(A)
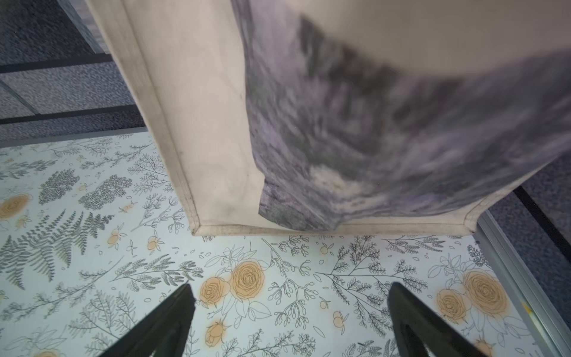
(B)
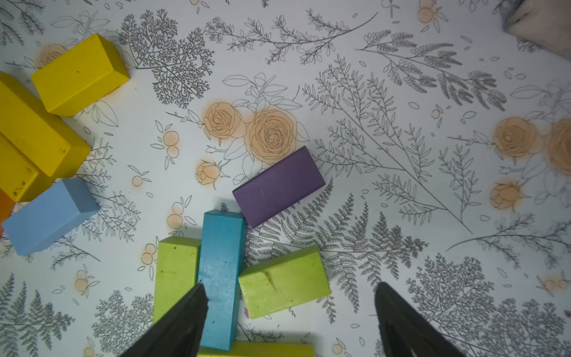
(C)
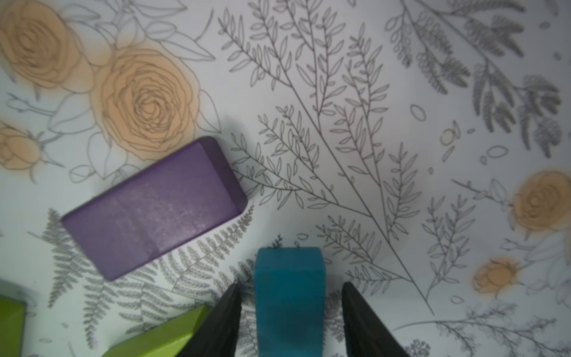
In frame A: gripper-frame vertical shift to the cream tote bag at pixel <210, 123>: 5.5 cm up
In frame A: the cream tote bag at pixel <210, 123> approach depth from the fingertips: 9.5 cm
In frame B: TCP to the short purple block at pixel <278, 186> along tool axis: 6.1 cm
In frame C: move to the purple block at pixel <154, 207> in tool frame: 4.9 cm left, 4.7 cm up, 0.2 cm back
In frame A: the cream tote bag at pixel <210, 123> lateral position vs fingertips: 6.2 cm left
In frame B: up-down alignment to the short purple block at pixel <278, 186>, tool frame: 2.2 cm up
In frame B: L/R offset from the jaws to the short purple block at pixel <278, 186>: 0.8 cm left
